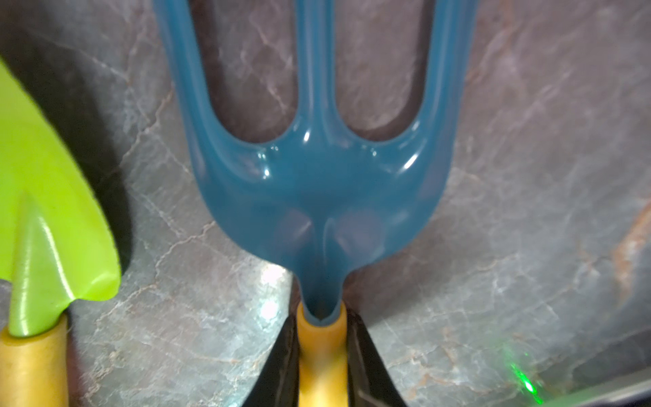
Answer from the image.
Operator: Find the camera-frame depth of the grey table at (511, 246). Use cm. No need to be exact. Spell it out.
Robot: Eight centimetres
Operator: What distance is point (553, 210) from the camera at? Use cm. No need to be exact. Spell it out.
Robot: Seven centimetres
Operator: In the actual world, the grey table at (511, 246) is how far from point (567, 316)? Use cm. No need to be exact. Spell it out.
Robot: Four centimetres
